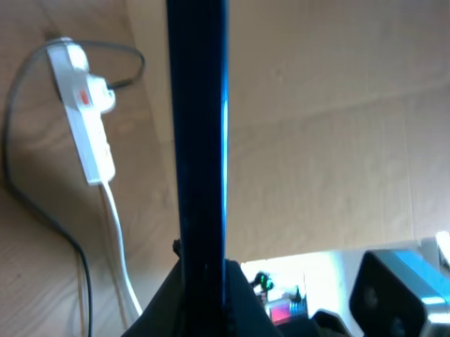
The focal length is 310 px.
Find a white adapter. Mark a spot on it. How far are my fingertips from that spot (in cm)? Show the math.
Where the fingertips would meet: at (208, 276), depth: about 9.5 cm
White adapter: at (87, 95), depth: about 40.8 cm
Ahead = object depth - fingertip depth = 40.8 - 9.5 = 31.3 cm
Right of the fingertips: about -16.5 cm
Down from the fingertips: about -13.3 cm
Distance = sqrt(ahead^2 + right^2 + down^2) = sqrt(31.3^2 + (-16.5)^2 + (-13.3)^2) = 37.8 cm
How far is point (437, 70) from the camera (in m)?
0.768
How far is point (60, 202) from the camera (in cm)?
38.2
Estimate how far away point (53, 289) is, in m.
0.340
